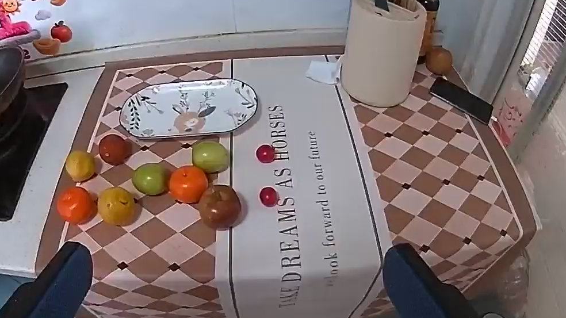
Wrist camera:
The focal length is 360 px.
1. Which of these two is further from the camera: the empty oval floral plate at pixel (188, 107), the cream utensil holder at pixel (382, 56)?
Farther: the empty oval floral plate
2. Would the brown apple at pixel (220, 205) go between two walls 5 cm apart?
No.
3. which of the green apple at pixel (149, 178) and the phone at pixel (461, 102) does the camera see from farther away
The phone, it's more distant.
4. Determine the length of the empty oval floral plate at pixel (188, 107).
About 28.7 cm.
